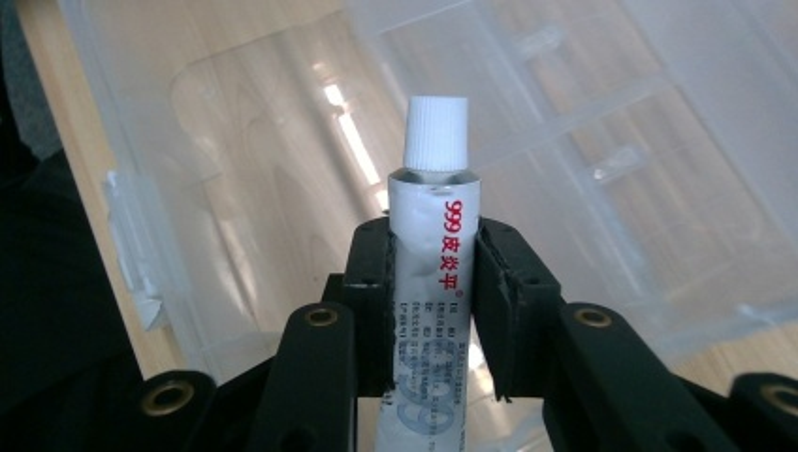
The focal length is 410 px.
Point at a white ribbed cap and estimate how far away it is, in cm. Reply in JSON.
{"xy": [435, 140], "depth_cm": 9.3}
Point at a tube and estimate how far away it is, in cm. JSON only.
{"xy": [433, 187], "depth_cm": 9.0}
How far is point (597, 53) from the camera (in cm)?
32.5
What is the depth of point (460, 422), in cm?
10.3
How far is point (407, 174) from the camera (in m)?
0.095
